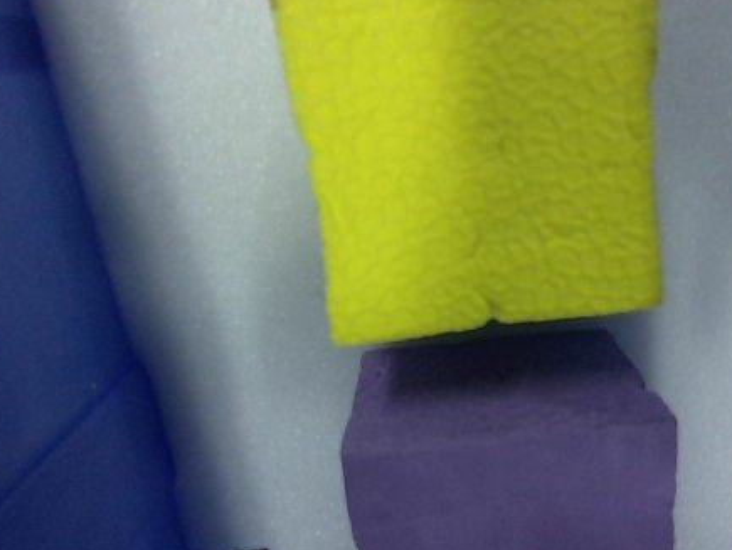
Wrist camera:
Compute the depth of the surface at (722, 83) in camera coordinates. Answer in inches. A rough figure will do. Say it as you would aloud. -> Seven inches.
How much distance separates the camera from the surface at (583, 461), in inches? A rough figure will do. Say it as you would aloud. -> Five inches.
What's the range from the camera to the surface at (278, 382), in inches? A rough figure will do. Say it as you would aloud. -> Eight inches.
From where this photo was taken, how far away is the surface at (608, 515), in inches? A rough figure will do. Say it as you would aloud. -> Six inches.
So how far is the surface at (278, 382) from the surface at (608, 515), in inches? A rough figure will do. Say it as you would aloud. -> Four inches.
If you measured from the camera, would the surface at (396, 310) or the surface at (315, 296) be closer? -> The surface at (396, 310).
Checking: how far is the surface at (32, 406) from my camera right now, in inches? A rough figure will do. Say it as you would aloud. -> Six inches.
